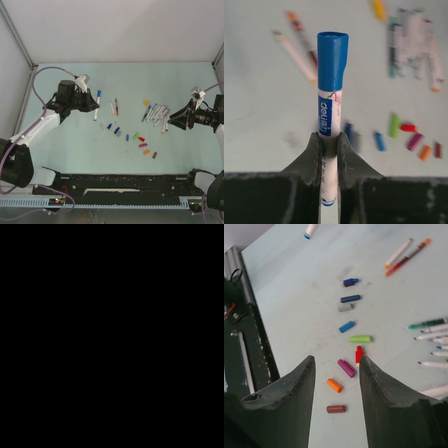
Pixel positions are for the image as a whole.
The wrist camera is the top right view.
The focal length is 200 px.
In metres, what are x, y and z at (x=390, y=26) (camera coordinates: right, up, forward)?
(0.103, 0.161, 0.379)

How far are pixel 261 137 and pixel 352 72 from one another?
0.177 metres

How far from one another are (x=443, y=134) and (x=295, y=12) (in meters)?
0.384

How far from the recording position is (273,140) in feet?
0.897

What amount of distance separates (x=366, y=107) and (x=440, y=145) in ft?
0.681

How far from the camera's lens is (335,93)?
4.58 inches

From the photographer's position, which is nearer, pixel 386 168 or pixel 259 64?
pixel 259 64

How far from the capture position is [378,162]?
1.167 feet

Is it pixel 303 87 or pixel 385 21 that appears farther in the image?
pixel 385 21

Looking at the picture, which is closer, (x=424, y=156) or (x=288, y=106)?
(x=288, y=106)

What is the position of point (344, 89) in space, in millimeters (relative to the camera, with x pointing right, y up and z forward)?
(13, 38, 328)

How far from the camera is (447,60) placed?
0.457 metres

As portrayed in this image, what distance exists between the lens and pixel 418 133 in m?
0.403

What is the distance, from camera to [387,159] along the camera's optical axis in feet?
1.195

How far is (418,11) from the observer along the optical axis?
0.410 metres

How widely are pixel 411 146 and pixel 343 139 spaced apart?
300mm

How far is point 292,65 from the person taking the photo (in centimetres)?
29.0

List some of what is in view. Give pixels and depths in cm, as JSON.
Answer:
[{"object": "blue cap", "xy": [333, 61], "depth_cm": 10.6}, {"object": "pen", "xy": [328, 112], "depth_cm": 12.2}]
